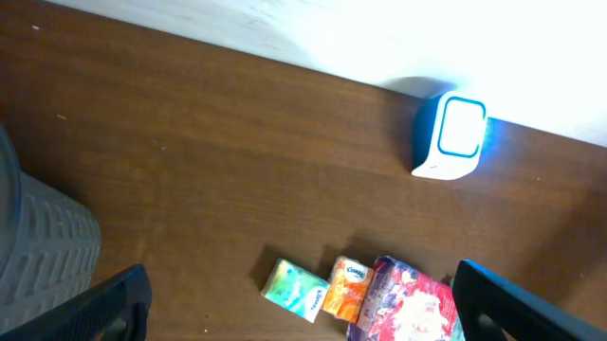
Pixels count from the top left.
- How far in front of the end effector tip, along its axis, is the grey bin near [49, 226]? Give it in mm.
- 107 mm or so.
- Tell me if the orange pack near [351, 275] is further right than the fingers.
- yes
- If the gripper moves 200 mm in the direction it points, is it still short of the orange pack near [351, 275], or not?
- yes
- Is the grey bin near [49, 226] rightward of where the gripper currently is?
- no
